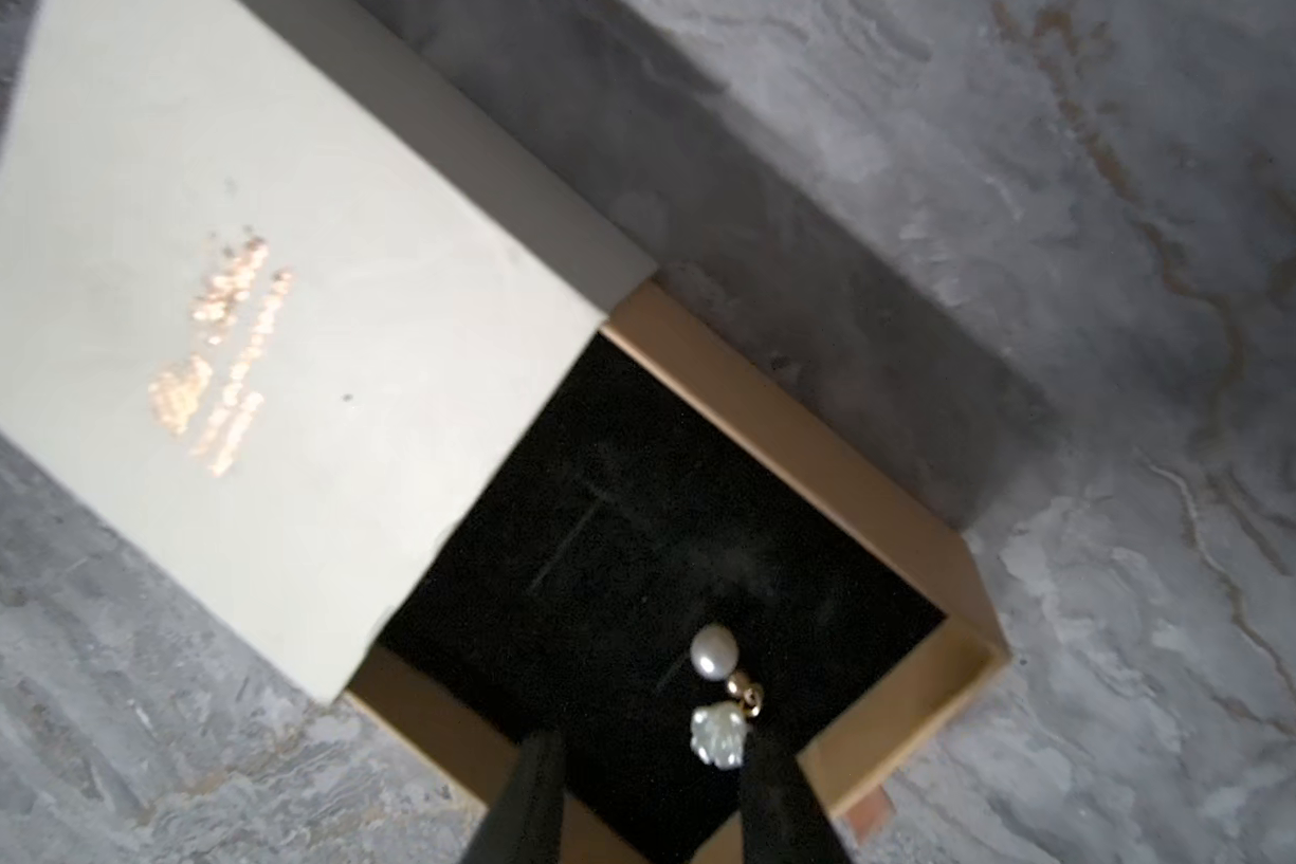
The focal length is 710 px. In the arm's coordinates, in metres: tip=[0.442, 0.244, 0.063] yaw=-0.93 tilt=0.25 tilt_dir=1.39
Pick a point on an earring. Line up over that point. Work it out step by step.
Earring: pixel (722, 725)
Where the gripper would land: (695, 624)
Gap right in the image ≈ 0.005 m
Gap up in the image ≈ -0.018 m
Image right, in the arm's axes = (cos(yaw), sin(yaw)) = (cos(-0.93), sin(-0.93)) = (0.598, -0.802)
Image up, in the arm's axes = (-sin(yaw), cos(yaw)) = (0.802, 0.598)
Move = gap right × image right + gap up × image up = 0.005 × (0.598, -0.802) + (-0.018) × (0.802, 0.598) = (-0.011, -0.015) m
New position = tip + move = (0.442, 0.244) + (-0.011, -0.015) = (0.431, 0.229) m
Length of the move = √((-0.011)² + (-0.015)²) = 0.019 m
Lined up before moving (within 0.02 m)? 0.019 < 0.02, so yes
